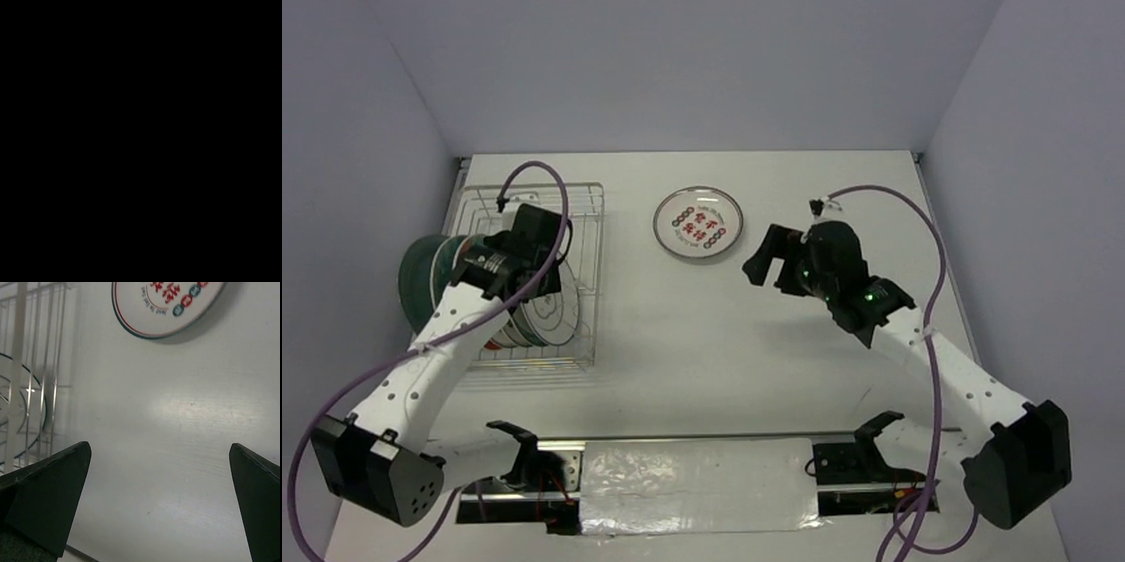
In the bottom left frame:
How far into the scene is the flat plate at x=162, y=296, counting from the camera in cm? 33.9
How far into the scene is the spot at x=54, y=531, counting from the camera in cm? 11.1
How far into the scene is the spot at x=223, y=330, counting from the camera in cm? 30.3
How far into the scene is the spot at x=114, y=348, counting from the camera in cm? 41.0
